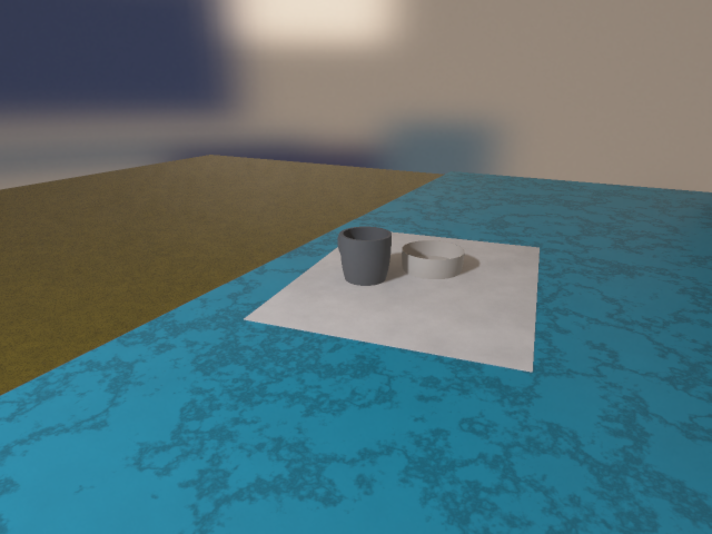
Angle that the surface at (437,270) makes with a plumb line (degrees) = 5
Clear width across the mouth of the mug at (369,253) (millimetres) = 73
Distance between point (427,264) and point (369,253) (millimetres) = 107
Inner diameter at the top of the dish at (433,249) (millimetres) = 104
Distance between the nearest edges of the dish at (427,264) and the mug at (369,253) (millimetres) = 32
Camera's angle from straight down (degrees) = 70
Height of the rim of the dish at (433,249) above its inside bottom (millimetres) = 28
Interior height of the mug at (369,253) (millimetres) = 74
